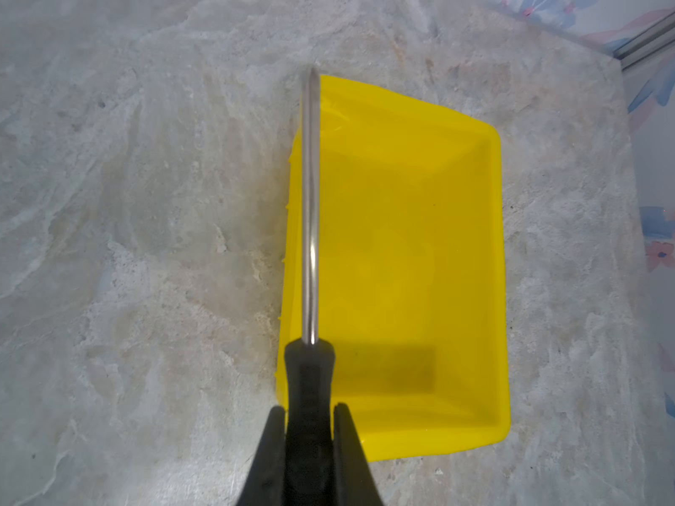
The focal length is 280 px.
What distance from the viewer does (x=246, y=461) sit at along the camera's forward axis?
0.223m

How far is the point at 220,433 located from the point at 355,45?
15.05 inches

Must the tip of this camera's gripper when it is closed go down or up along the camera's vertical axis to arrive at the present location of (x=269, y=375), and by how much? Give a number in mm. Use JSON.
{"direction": "down", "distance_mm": 47}

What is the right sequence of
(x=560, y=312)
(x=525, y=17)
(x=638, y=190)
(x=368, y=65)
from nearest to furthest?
(x=368, y=65), (x=560, y=312), (x=525, y=17), (x=638, y=190)

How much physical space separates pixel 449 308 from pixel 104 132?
0.340 metres

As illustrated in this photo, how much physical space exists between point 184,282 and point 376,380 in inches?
7.63

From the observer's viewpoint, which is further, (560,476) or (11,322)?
(560,476)

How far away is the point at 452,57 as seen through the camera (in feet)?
1.224

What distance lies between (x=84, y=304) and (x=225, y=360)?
4.45 inches

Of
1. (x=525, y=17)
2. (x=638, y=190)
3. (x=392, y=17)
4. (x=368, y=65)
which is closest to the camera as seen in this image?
(x=368, y=65)

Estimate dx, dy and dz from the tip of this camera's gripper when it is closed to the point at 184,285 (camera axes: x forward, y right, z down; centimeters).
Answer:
(12.9, -11.6, -2.7)

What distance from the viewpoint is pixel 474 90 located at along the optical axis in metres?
0.381

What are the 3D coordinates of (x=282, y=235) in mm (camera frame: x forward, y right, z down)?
(259, -53, -15)

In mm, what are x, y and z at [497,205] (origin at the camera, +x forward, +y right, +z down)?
(258, 134, -38)

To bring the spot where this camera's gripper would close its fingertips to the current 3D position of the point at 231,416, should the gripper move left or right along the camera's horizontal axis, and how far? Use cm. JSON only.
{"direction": "left", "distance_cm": 7.7}

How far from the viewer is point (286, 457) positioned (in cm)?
7.0

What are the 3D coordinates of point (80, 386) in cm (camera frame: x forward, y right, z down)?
(18.6, -18.8, 9.1)

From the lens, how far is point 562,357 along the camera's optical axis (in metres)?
0.376

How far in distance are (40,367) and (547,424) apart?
19.53 inches

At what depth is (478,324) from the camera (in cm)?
25.8

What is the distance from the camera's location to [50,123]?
0.656ft

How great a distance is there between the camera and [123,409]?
19.5 cm

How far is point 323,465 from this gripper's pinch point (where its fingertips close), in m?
0.027

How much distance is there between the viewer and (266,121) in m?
0.268

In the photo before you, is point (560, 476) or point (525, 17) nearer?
point (560, 476)

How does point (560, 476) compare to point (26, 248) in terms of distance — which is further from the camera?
point (560, 476)

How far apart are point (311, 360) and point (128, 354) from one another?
0.647ft
